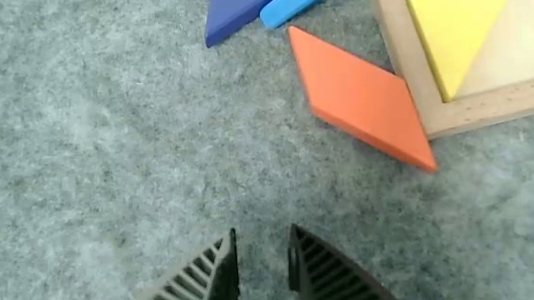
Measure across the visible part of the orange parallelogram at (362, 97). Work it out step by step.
Actual size: about 2.7 cm
Edges: (346, 131), (378, 66)
Apparent size = sqrt((378 - 346)^2 + (131 - 66)^2) = 72 px
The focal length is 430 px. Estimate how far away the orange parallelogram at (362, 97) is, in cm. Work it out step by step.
Depth = focal length * actual size / apparent size = 430 * 2.7 / 72 = 16.1 cm
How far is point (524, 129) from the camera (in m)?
0.158
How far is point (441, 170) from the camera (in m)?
0.156
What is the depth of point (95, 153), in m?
0.165
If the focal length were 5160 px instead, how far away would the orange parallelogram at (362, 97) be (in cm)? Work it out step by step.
Depth = focal length * actual size / apparent size = 5160 * 2.7 / 72 = 193.5 cm
